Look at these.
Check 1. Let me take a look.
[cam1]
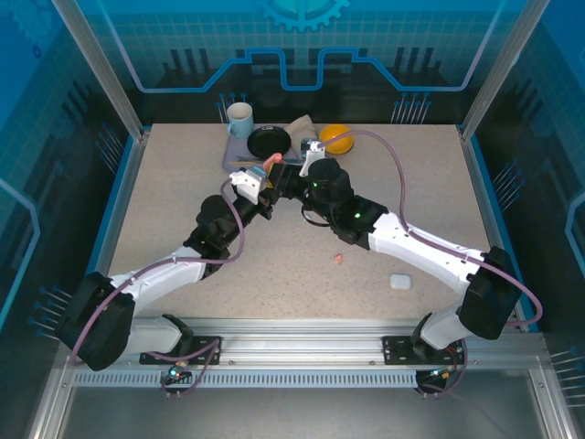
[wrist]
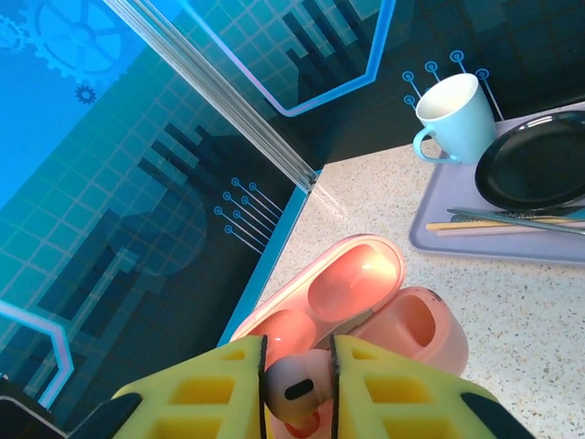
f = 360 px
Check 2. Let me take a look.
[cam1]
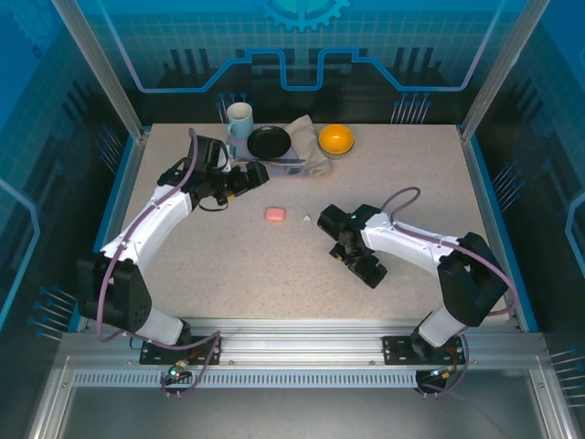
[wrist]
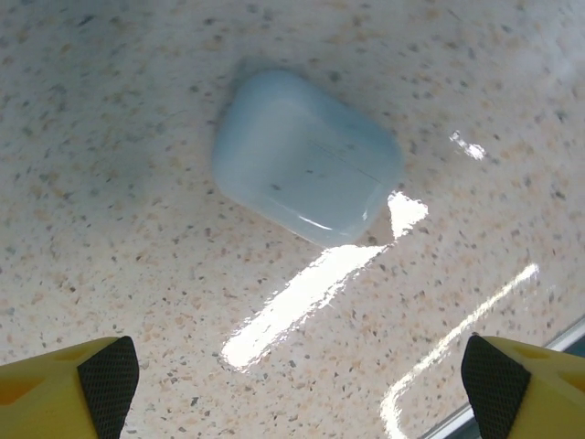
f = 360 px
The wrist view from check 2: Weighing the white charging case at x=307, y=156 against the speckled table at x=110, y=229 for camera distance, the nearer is the white charging case.
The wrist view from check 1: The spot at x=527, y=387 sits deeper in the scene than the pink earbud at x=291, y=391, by 24.2cm.
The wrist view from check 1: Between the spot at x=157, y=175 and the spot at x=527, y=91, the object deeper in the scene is the spot at x=157, y=175.
